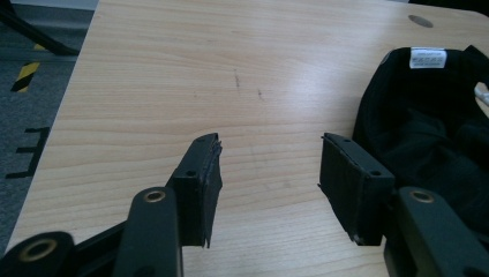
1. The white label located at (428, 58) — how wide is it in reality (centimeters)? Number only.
1.7
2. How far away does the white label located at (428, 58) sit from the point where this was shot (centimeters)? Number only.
23.0
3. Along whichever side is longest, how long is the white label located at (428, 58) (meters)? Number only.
0.031
